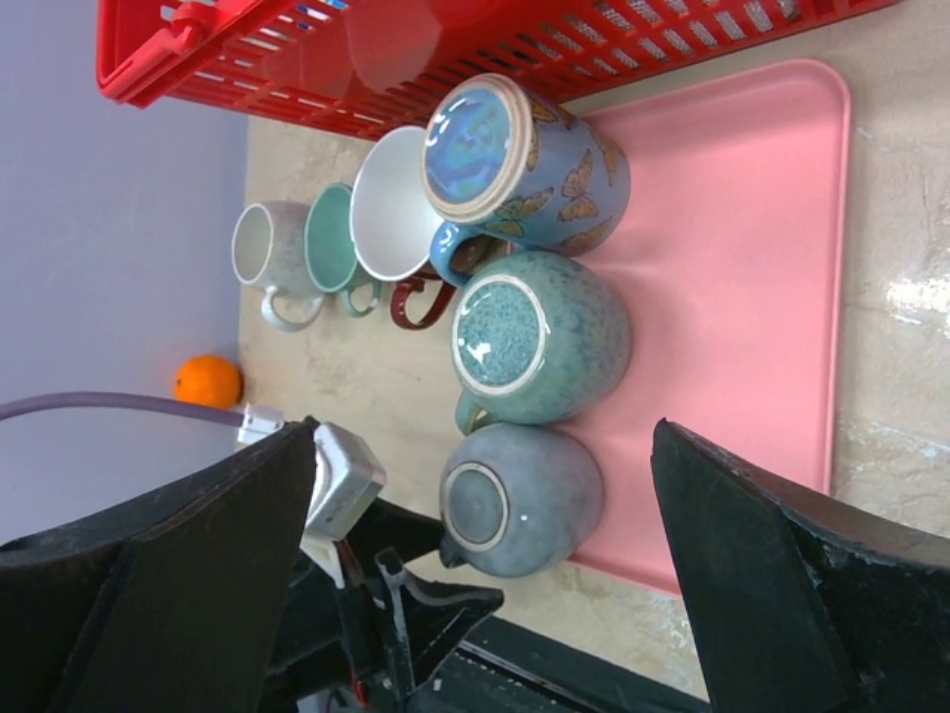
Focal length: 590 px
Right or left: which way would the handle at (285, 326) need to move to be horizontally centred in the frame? Right
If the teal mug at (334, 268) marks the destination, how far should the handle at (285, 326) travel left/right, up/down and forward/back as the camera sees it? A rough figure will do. 5 cm right / 5 cm up / 1 cm back
